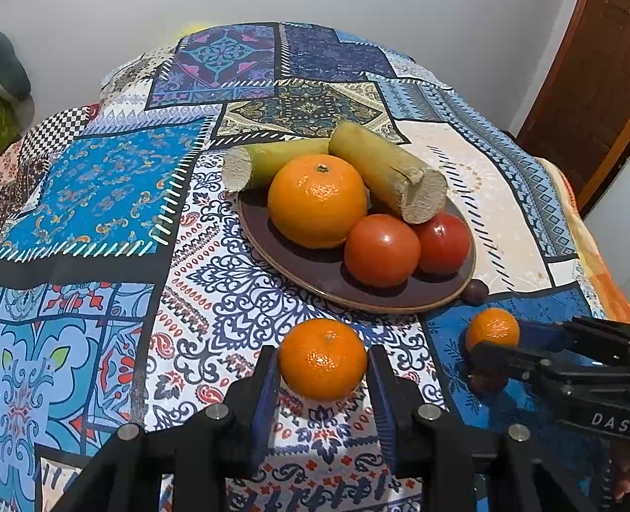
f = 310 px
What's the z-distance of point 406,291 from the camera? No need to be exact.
20 centimeters
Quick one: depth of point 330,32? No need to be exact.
55 centimeters
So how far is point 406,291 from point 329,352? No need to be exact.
11 centimeters
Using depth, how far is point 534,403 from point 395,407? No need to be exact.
16 centimeters
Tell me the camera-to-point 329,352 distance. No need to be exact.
10 centimeters
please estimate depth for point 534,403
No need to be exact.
15 centimeters
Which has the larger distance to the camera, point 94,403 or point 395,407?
point 94,403
